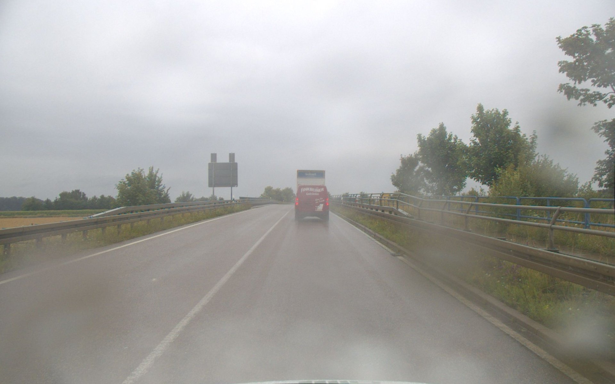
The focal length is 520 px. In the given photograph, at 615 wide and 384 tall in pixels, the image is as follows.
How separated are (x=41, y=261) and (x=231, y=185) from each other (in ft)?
139

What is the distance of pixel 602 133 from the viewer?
1714 centimetres

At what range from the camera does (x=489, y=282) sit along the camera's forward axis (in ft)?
25.9

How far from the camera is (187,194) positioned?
5938cm

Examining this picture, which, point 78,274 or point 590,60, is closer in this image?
point 78,274

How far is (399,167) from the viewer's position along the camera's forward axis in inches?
2340

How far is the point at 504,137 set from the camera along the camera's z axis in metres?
26.6

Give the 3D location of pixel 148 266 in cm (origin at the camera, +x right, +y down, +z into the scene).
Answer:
(-332, 149, 1047)

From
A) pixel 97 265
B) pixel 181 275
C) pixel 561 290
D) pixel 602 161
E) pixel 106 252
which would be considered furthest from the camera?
pixel 602 161

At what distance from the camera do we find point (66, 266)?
10.2 meters

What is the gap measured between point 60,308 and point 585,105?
14753 mm

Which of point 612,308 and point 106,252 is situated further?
point 106,252

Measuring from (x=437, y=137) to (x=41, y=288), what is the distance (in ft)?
111

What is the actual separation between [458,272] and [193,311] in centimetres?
494

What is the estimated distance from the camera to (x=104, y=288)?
26.2 feet

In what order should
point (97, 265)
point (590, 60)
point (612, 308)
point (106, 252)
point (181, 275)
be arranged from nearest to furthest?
1. point (612, 308)
2. point (181, 275)
3. point (97, 265)
4. point (106, 252)
5. point (590, 60)

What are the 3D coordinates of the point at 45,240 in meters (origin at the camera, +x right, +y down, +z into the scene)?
(-6.58, 1.20, 12.74)

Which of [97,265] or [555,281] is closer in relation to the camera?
[555,281]

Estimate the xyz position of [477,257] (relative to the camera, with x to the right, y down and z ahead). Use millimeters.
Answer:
(3228, 1285, 10140)

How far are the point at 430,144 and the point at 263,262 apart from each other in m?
29.5

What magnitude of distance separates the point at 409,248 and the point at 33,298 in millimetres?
8976

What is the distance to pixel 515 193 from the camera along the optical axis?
59.7 feet

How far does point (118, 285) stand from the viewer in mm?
8084
